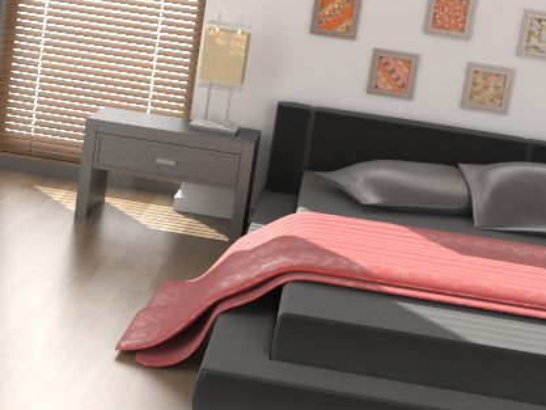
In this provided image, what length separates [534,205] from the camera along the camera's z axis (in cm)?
430

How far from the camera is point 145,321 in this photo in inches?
139

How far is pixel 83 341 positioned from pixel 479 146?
7.14 feet

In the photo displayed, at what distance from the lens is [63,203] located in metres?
5.02

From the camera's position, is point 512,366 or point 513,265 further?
point 513,265

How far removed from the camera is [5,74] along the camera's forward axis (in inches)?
214

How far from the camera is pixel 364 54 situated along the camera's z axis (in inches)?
198

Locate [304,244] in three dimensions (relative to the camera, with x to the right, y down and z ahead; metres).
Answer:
(0.09, 0.11, 3.44)

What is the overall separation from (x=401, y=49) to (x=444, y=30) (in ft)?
0.65

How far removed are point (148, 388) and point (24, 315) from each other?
2.02ft

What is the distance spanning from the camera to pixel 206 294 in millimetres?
3335

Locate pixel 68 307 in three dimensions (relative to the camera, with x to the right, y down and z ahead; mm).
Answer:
(-646, 322, 3668)

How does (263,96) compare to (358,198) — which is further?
(263,96)

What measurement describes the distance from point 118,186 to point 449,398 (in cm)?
297

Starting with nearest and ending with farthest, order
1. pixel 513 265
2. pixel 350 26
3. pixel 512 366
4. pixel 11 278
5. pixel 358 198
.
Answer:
pixel 512 366, pixel 513 265, pixel 11 278, pixel 358 198, pixel 350 26

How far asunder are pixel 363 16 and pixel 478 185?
1005 mm

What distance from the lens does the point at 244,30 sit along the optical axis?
16.6ft

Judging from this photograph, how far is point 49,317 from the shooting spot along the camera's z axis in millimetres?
3541

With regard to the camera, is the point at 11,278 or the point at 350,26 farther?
the point at 350,26

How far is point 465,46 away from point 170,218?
58.1 inches

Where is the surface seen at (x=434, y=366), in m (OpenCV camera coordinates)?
(0.40, 0.40, 2.90)

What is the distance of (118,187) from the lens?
216 inches

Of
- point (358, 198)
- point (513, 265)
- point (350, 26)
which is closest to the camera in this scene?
point (513, 265)
